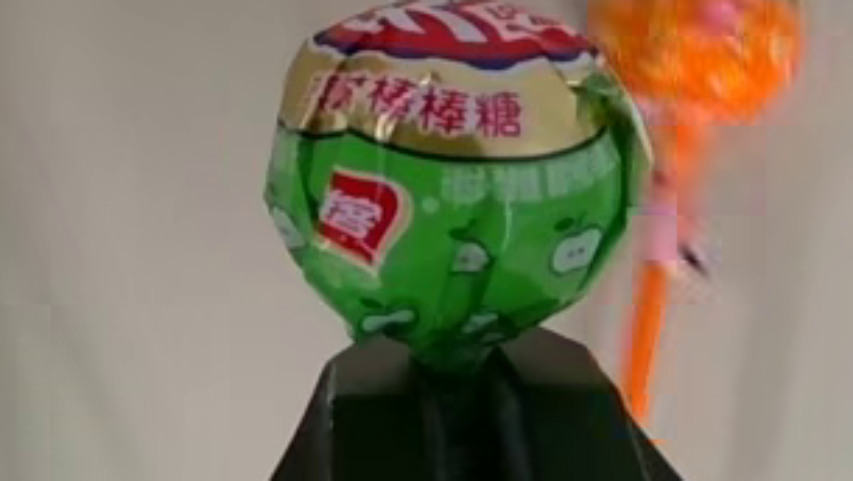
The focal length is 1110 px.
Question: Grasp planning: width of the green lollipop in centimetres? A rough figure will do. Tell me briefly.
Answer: Close to 3 cm.

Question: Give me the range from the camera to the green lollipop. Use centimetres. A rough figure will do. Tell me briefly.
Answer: Around 8 cm.

